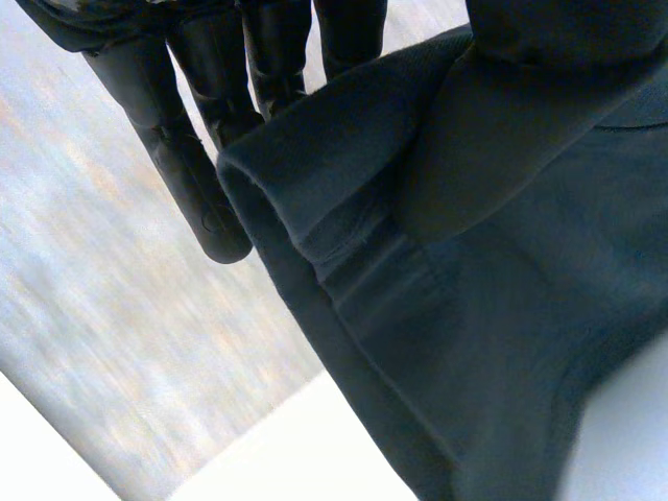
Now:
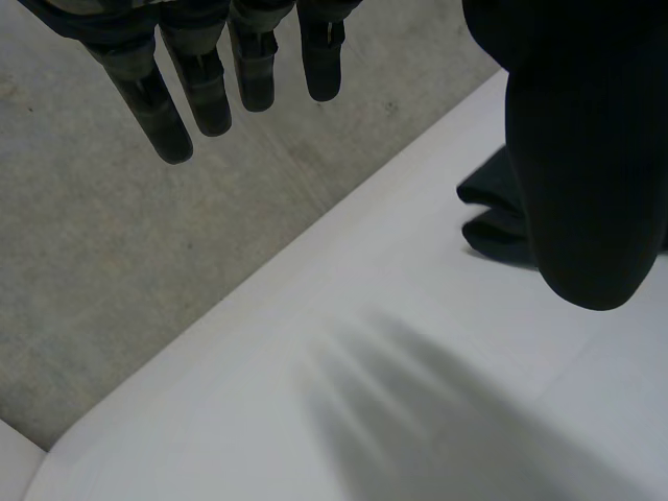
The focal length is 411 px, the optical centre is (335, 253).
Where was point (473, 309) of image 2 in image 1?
out of view
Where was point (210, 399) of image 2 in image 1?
out of view
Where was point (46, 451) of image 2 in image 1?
out of view
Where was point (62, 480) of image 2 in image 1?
out of view
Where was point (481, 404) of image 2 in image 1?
out of view
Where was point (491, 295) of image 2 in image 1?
out of view
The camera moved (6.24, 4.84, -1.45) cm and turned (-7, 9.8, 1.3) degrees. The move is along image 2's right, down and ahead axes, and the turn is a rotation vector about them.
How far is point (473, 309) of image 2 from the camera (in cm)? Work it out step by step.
Match in image 1: out of view, so can't triangulate
Estimated depth ~ 26.9 cm
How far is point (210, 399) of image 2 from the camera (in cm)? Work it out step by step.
Match in image 1: out of view, so can't triangulate
Estimated depth ~ 39.7 cm
